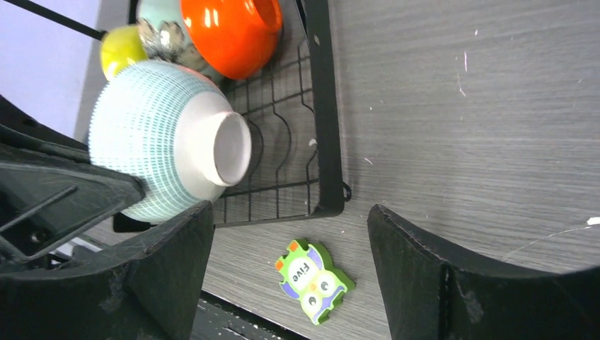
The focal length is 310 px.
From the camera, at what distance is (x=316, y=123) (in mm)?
242

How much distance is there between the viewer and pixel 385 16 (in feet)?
0.967

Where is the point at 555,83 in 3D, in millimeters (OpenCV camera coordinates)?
(186, -65, 217)

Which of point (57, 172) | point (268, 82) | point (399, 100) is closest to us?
point (57, 172)

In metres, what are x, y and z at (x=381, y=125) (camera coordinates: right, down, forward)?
(0.079, -0.045, 0.282)

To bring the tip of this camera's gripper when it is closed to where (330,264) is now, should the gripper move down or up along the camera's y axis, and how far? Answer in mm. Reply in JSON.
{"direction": "down", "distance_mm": 65}

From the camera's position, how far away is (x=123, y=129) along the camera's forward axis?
16.6 centimetres

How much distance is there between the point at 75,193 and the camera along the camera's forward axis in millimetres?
168

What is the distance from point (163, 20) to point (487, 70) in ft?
0.964

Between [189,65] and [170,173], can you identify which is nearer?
[170,173]

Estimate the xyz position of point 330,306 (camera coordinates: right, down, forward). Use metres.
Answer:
(0.029, 0.115, 0.266)

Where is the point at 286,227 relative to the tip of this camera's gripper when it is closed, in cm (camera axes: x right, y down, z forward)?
(-0.8, 3.8, 17.4)

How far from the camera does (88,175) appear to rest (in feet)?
0.533

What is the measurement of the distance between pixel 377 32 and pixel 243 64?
0.447ft

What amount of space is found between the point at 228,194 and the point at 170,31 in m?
0.174

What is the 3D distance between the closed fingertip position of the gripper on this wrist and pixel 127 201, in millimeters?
94

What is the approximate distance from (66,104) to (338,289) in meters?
0.733

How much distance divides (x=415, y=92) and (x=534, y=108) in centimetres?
8.7

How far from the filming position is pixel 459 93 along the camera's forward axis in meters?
0.250

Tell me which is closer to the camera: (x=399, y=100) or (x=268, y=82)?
(x=399, y=100)

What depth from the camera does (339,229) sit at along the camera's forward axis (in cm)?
29.1

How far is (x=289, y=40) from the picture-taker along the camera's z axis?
0.354m

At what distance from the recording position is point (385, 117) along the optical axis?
28.1cm

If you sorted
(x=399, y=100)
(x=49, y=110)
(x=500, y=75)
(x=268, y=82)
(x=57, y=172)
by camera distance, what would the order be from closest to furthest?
(x=57, y=172)
(x=500, y=75)
(x=399, y=100)
(x=268, y=82)
(x=49, y=110)

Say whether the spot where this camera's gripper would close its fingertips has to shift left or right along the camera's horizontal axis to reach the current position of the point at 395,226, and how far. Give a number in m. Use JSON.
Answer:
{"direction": "right", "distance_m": 0.039}

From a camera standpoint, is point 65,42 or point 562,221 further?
point 65,42

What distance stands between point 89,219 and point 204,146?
8.0 cm
